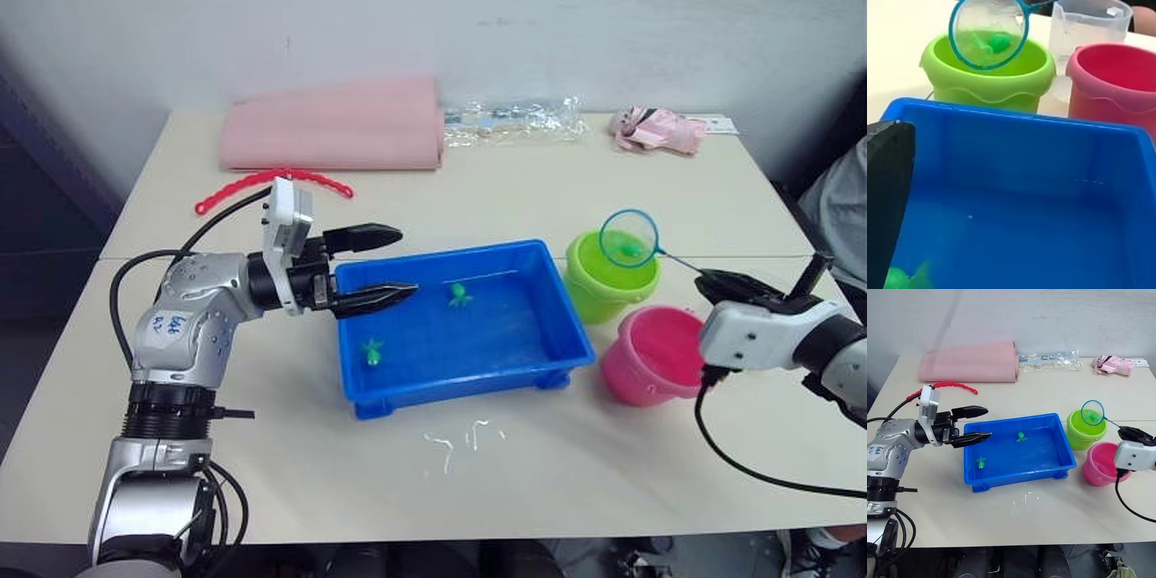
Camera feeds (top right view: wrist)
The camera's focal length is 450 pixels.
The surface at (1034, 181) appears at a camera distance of 34.8 cm.
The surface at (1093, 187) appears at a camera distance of 34.4 cm.
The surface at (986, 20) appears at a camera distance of 38.8 cm.
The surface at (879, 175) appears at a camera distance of 7.8 cm.
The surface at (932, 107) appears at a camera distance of 32.6 cm.
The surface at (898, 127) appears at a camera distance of 9.1 cm.
